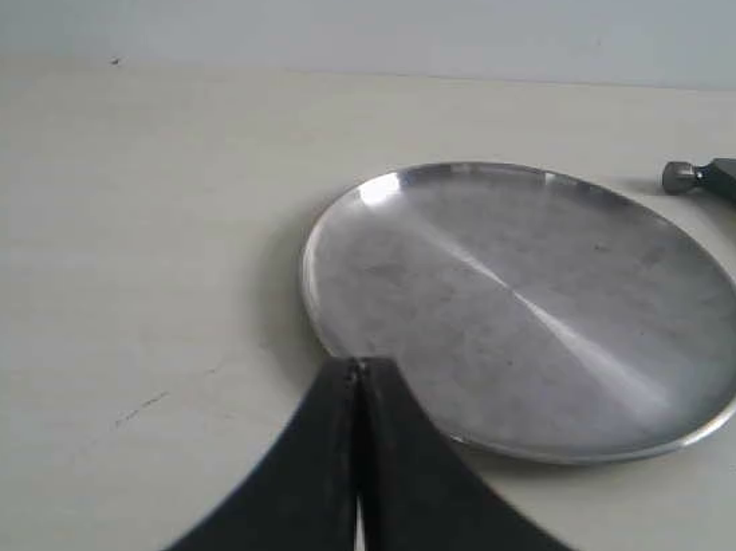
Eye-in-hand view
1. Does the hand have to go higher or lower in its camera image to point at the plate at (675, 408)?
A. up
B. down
B. down
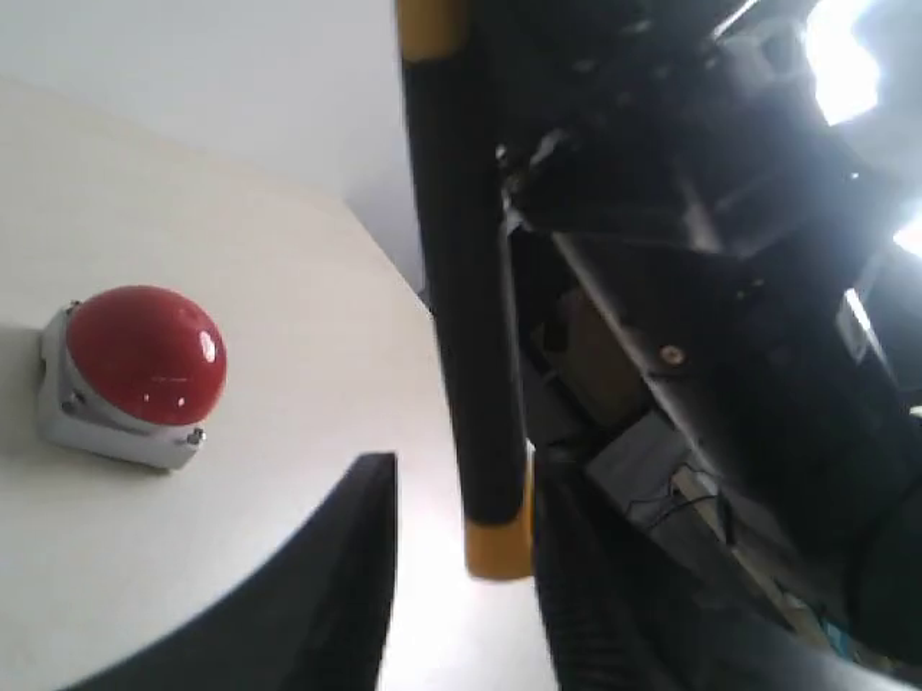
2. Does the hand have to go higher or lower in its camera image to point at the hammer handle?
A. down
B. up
B. up
